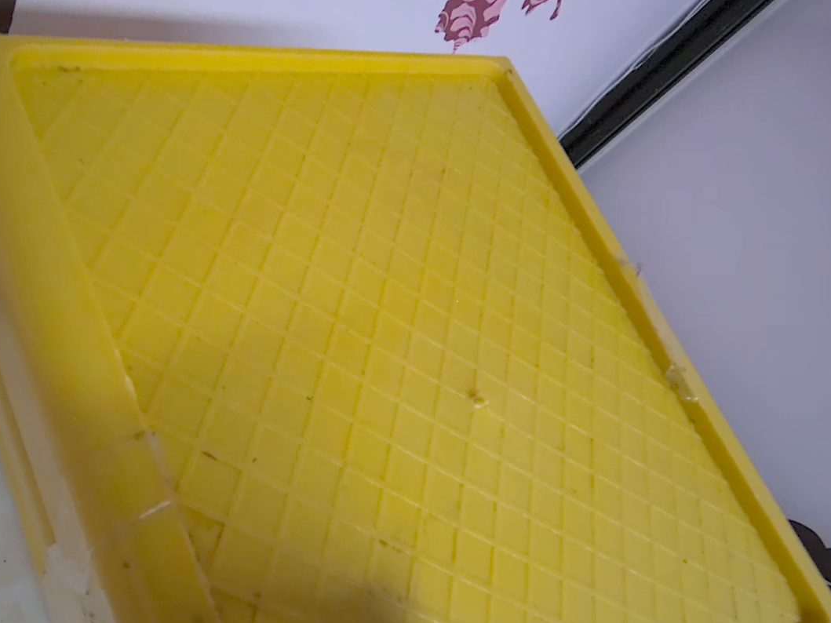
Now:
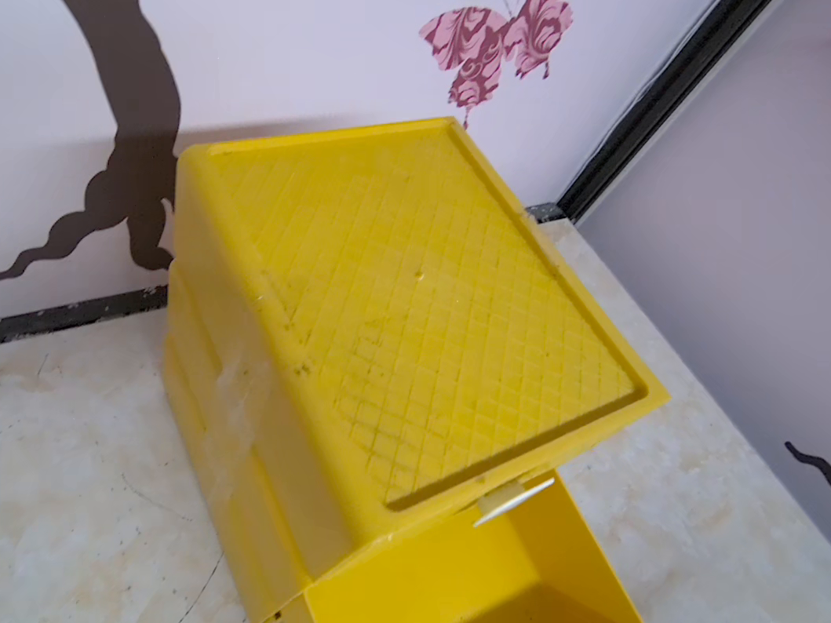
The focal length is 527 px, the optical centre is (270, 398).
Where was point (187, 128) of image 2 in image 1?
[29, 2]
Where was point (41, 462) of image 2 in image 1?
out of view
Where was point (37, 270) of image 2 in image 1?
out of view
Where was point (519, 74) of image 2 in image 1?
[526, 6]
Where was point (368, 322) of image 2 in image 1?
[385, 538]
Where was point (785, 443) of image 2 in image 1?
hidden
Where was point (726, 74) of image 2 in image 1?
[736, 51]
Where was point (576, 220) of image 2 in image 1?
hidden
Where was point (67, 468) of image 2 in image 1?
out of view
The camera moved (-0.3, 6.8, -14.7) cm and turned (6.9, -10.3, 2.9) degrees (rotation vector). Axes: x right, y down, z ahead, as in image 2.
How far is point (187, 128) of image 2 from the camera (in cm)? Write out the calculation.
In image 1: (29, 2)
Lens distortion: small, but non-square pixels can throw off triangulation
Estimated depth ~ 42.0 cm
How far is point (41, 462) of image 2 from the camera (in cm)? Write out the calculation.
In image 1: out of view, so can't triangulate
Estimated depth ~ 39.7 cm
